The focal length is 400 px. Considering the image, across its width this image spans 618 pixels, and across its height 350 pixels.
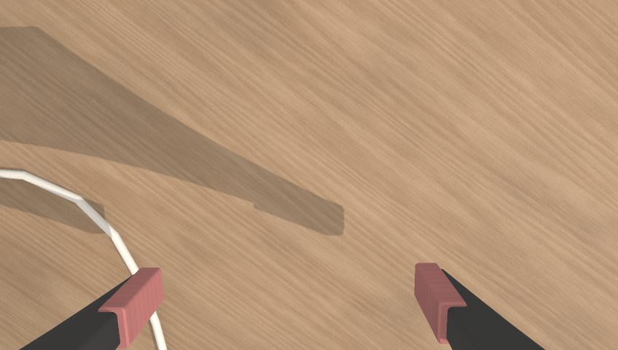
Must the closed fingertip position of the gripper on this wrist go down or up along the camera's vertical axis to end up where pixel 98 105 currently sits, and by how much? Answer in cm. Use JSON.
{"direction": "up", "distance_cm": 6.2}

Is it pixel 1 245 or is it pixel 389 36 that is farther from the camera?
pixel 1 245

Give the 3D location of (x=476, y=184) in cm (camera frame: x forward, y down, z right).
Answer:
(15.4, 0.4, 6.4)

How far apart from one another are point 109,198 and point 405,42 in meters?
0.129

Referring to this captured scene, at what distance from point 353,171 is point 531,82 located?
0.234 ft

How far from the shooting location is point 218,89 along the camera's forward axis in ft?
0.499

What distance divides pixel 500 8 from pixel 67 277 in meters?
0.198

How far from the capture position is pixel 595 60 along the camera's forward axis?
0.471 feet

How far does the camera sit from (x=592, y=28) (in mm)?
142

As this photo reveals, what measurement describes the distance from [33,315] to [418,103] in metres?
0.182

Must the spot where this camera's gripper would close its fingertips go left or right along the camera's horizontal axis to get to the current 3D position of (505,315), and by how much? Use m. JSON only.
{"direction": "right", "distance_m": 0.086}

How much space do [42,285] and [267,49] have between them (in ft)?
0.446

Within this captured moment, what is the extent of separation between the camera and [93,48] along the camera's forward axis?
152 mm

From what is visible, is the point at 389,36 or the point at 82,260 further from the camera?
the point at 82,260

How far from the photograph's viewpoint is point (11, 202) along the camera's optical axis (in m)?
0.164

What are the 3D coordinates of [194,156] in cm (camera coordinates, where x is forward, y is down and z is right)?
(15.7, -0.7, -4.5)

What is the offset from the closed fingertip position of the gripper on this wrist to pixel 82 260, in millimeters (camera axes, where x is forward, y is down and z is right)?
(34, 0, -87)

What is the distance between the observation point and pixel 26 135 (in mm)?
159

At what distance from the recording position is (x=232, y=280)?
0.166 metres

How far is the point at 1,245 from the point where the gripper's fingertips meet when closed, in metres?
0.126

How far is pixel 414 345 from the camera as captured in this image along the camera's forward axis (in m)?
0.167

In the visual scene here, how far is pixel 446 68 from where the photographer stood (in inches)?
5.77

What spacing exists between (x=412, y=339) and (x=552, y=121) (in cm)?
10.1

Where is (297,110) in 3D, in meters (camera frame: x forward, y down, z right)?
(0.152, -0.024, -0.004)
